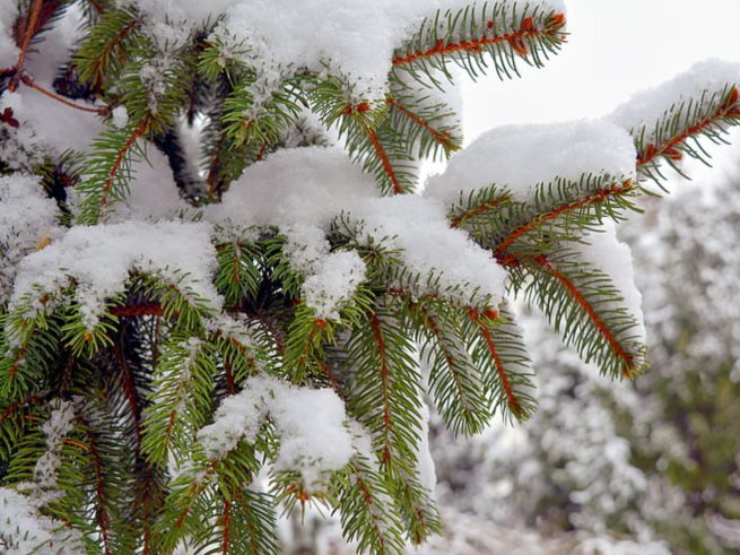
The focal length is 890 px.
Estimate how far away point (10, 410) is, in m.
0.524
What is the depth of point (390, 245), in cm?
53.8
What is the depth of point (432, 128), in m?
0.637
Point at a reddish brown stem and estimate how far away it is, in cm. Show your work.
Location: (487, 41)
Edges: (392, 61), (564, 23)
Size in the image = sqrt((564 - 392)**2 + (61 - 23)**2) = 176 px
Real size ~ 10.9 cm
Distance from the camera = focal length * real size / size in the image = 890 * 10.9 / 176 = 55.1 cm
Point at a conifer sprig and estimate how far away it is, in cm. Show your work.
Location: (480, 41)
Edges: (392, 59), (564, 25)
Size in the image = sqrt((564 - 392)**2 + (59 - 25)**2) = 175 px
Real size ~ 11.1 cm
Distance from the camera = focal length * real size / size in the image = 890 * 11.1 / 175 = 56.5 cm
